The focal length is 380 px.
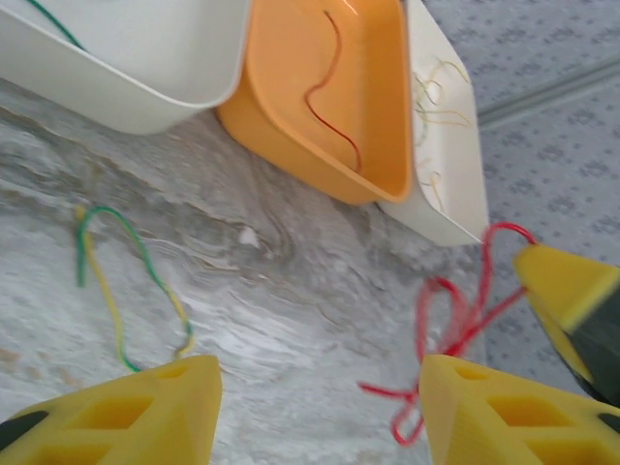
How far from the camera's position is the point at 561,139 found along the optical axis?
0.781 meters

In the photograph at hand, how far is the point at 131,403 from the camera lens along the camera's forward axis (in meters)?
0.071

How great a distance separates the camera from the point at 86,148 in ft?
0.825

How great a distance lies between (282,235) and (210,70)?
6.32 inches

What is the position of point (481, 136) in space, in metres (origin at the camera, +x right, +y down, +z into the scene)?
(0.397, -0.231, 0.899)

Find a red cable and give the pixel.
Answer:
[455,320]

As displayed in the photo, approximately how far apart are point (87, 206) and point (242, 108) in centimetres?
13.4

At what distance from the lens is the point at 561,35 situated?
67.2cm

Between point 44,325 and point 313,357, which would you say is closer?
point 44,325

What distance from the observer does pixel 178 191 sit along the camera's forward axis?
11.72 inches

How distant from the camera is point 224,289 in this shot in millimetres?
312

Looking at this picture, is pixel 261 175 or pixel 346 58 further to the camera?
pixel 346 58

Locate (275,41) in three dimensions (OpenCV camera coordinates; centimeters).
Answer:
(-4.3, -21.1, 41.6)

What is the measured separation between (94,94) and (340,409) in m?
0.347

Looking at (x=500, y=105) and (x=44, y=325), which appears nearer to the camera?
(x=44, y=325)

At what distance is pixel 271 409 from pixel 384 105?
0.383 m

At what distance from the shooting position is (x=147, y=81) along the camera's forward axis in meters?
0.287

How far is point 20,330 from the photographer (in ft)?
0.680
